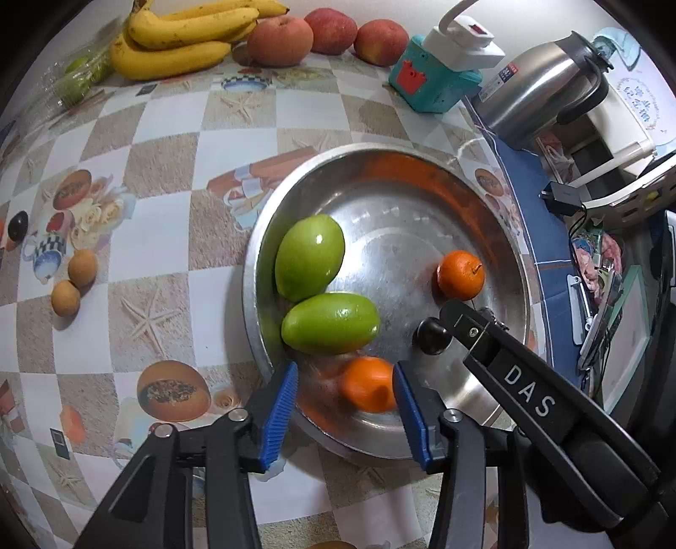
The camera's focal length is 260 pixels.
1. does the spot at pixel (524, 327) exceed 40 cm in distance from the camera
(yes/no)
No
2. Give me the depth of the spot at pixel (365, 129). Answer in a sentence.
The camera is 20.7 cm from the spot at pixel (365, 129).
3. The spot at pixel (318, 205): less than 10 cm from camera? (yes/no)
No
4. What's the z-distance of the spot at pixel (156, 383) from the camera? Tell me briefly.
Roughly 12.5 cm from the viewpoint.
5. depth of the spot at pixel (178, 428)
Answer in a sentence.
Its depth is about 12.4 cm.
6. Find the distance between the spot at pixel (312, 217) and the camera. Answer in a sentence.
The spot at pixel (312, 217) sits about 14.4 cm away.
